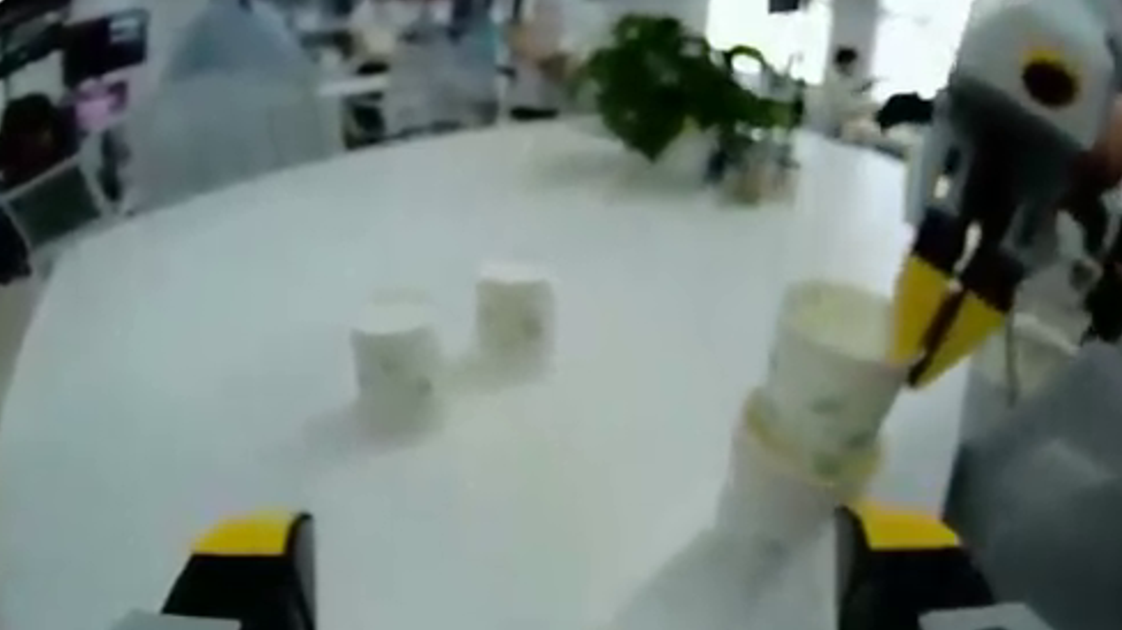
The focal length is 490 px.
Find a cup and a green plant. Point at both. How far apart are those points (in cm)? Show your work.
Cup: at (516, 293), depth ≈ 34.2 cm
Green plant: at (658, 77), depth ≈ 68.3 cm
Gap in the image plane ≈ 38.7 cm
Depth gap = 68.3 - 34.2 = 34.1 cm
Distance = √(gap in the image plane² + depth gap²) = √(38.7² + 34.1²) = 51.6 cm
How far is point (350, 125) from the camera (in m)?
2.488
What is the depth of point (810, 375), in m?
0.166
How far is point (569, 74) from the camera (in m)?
1.447
